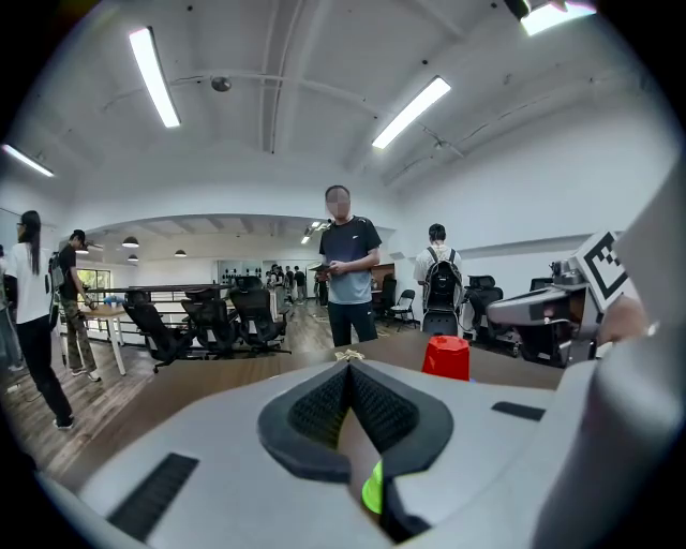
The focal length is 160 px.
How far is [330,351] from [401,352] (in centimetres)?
29.8

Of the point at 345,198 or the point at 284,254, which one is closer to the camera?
the point at 345,198

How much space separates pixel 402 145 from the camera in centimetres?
219.5

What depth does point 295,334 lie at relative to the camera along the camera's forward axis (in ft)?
9.735

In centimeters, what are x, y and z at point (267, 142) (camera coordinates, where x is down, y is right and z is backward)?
(-225.8, -131.3, -207.7)

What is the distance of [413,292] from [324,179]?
2.803 metres

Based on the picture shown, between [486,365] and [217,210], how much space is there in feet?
10.802

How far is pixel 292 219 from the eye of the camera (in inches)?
105.32

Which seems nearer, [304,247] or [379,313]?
[379,313]

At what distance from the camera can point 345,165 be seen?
2902 millimetres

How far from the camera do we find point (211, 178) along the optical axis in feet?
6.448

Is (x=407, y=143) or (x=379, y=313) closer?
(x=407, y=143)

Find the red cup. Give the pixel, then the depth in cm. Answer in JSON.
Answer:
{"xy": [446, 358], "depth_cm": 14.6}

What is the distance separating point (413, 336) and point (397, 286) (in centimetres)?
298.0

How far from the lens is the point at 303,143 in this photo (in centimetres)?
228.5

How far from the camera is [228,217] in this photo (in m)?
2.239

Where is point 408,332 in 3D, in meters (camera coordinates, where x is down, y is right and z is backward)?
(0.311, 0.349, -0.841)

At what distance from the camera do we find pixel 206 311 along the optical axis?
133.6 cm
